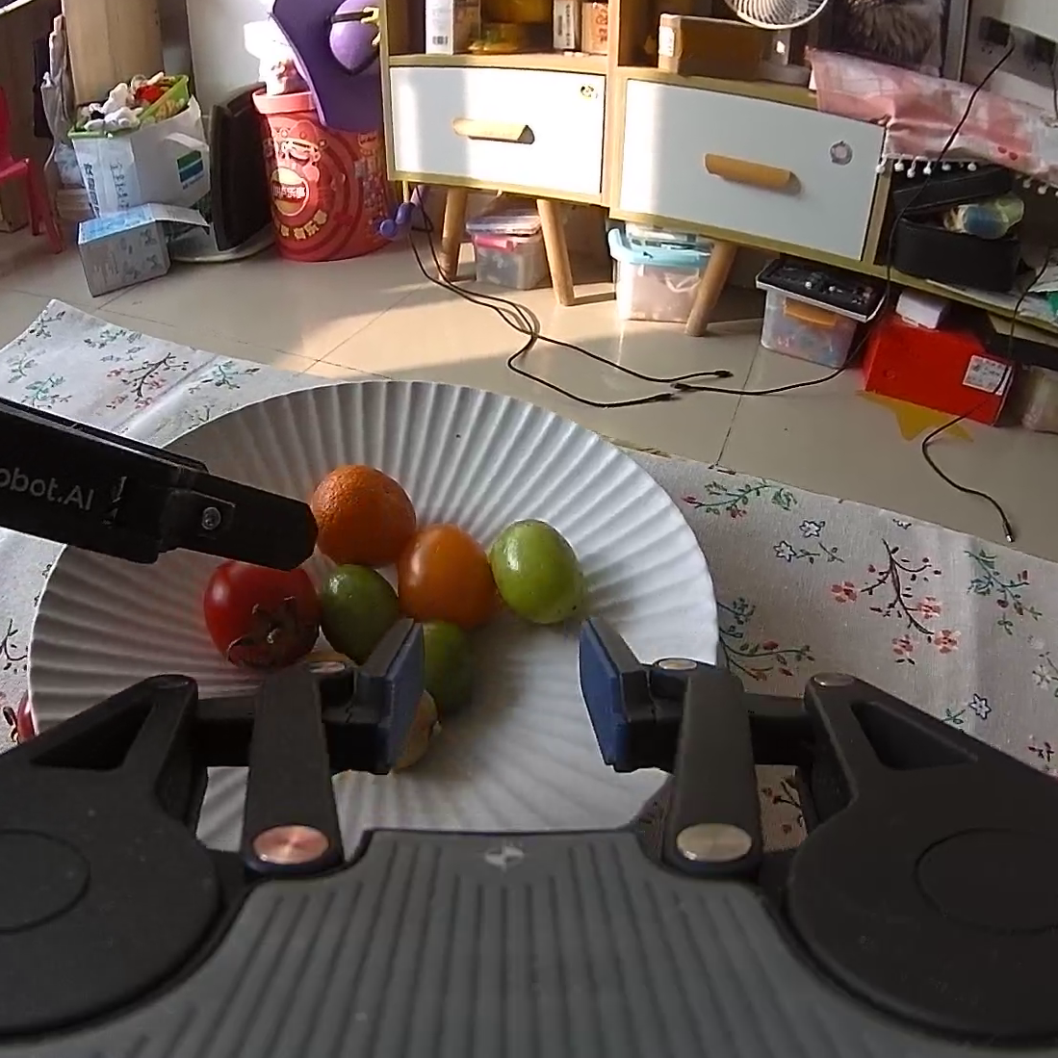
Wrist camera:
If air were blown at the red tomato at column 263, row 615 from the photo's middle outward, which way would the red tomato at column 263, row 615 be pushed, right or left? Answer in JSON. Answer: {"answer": "left"}
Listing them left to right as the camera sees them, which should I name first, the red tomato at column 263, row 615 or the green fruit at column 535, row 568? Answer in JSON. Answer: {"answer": "the red tomato"}
